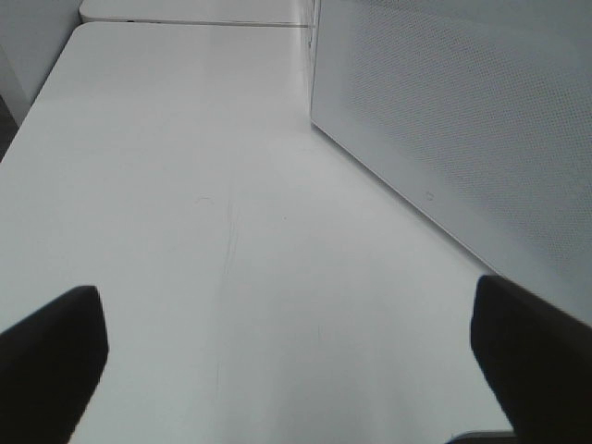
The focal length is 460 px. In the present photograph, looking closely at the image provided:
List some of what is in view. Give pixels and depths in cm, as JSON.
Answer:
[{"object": "white perforated panel", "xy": [481, 139], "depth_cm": 35.5}]

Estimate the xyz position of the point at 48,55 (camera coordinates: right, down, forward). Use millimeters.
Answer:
(-324, -192, 607)

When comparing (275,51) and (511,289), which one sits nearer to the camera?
(511,289)

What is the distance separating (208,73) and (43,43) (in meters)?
0.212

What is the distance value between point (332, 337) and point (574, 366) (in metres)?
0.299

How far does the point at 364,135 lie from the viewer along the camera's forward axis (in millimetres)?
469

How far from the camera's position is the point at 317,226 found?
0.446 metres

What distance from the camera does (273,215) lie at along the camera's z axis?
17.83 inches

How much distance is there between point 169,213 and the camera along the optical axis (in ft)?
1.485

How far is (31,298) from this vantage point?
387mm

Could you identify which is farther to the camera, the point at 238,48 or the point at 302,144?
the point at 238,48

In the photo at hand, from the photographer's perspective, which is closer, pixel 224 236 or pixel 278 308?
pixel 278 308

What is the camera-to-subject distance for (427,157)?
0.411m

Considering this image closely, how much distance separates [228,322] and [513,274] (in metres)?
0.244

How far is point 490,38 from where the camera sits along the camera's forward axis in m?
0.312

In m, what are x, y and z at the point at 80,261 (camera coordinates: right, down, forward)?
(-0.192, 0.053, 0.413)

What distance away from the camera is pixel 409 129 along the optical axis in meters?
0.412

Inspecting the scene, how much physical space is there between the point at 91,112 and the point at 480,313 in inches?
21.25
